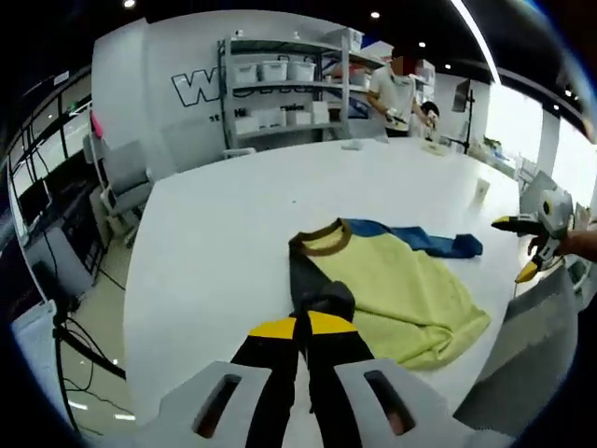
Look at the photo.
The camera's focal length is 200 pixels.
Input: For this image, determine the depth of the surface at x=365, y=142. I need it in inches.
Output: 49.1
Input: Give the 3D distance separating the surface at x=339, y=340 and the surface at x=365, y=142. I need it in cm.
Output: 138.8
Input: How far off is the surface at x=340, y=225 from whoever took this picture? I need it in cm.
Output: 44.2
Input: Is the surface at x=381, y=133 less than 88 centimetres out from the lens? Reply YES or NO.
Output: NO
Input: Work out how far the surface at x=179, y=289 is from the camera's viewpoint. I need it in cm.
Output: 30.4
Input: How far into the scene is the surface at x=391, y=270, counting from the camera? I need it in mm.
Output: 336
